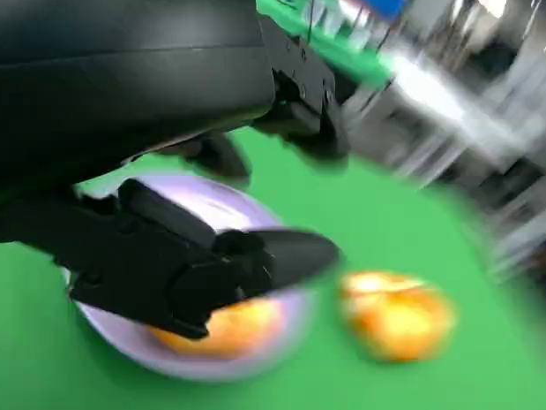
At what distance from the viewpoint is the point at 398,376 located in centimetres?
32.1

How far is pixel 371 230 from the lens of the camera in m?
0.49

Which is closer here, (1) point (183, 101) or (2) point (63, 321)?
(1) point (183, 101)

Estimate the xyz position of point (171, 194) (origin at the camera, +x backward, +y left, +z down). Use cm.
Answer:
(-34.3, 9.9, -1.0)

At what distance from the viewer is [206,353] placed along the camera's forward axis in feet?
0.80

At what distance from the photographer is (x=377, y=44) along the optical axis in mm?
962

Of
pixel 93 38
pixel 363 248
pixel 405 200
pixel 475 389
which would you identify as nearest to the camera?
pixel 93 38

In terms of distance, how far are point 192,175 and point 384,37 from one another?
80.4 centimetres

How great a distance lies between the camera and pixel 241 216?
37.0 centimetres

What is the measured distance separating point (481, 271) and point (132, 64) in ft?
2.01

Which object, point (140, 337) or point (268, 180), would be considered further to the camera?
point (268, 180)

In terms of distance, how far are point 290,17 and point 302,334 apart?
81.5 centimetres

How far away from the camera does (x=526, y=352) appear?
43.6 cm

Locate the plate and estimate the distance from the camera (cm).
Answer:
[123,335], 22.4 cm

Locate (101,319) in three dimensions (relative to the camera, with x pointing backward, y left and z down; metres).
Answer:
(-0.224, 0.110, 0.074)

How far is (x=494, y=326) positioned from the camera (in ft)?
1.47

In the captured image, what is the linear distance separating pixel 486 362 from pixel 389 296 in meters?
0.16

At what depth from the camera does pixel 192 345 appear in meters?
0.24
